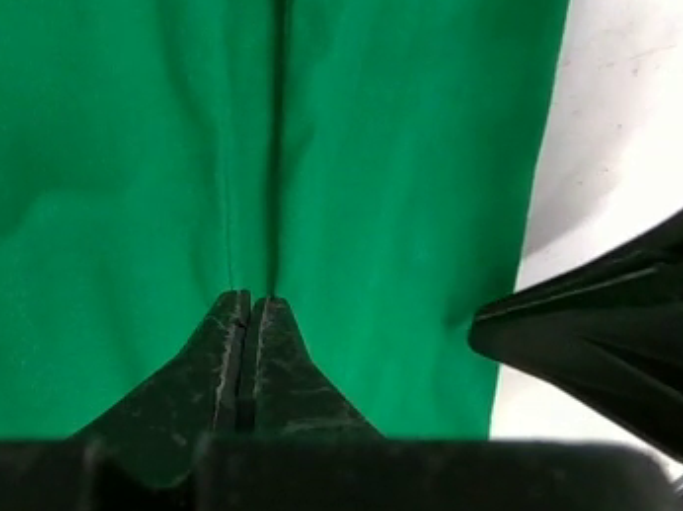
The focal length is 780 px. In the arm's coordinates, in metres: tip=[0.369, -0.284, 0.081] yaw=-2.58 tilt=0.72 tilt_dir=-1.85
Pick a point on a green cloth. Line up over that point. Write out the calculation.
Green cloth: at (85, 40)
Going straight down, the gripper lands at: (141, 217)
Gap right in the picture ~ -0.010 m
Gap up in the picture ~ 0.045 m
Picture right, in the arm's axes = (cos(yaw), sin(yaw)) = (cos(-2.58), sin(-2.58)) = (-0.846, -0.533)
Picture up, in the arm's axes = (-sin(yaw), cos(yaw)) = (0.533, -0.846)
Move = gap right * picture right + gap up * picture up = -0.010 * (-0.846, -0.533) + 0.045 * (0.533, -0.846) = (0.032, -0.033) m
Goal = tip + move = (0.369, -0.284) + (0.032, -0.033) = (0.401, -0.317) m
Length of the move = sqrt(0.032**2 + (-0.033)**2) = 0.046 m
Lined up already (within 0.02 m)? 0.046 >= 0.02, so no
